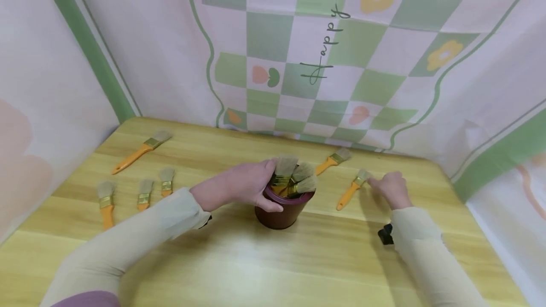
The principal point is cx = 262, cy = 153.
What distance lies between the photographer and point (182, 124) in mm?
661

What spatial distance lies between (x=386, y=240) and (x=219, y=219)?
1.125ft

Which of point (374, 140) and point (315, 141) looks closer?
point (374, 140)

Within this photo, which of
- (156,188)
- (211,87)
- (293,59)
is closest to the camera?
(293,59)

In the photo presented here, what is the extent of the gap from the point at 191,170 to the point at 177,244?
0.19 meters

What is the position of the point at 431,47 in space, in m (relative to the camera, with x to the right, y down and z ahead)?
(0.305, -0.212, 0.368)

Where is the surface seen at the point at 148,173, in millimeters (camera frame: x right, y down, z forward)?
(-282, 55, 504)

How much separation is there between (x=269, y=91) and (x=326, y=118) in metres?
0.17

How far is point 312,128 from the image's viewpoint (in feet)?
1.91

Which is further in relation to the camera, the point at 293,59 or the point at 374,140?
the point at 374,140

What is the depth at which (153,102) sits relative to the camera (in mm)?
611

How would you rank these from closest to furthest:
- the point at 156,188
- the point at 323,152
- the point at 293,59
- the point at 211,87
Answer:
the point at 293,59
the point at 156,188
the point at 211,87
the point at 323,152

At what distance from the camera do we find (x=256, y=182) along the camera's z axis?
34.0cm

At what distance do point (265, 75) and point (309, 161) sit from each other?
0.942 feet

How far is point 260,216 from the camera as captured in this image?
0.45 m

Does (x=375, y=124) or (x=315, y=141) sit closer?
(x=375, y=124)

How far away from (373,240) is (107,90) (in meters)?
0.76

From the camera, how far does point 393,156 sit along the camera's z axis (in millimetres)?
664

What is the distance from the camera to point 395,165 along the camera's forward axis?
0.63 m

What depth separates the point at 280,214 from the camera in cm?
42.5

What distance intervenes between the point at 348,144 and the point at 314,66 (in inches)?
13.32

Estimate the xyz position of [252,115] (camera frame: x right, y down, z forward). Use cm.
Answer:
(-2.9, -12.0, 58.1)

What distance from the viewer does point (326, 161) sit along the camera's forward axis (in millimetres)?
594
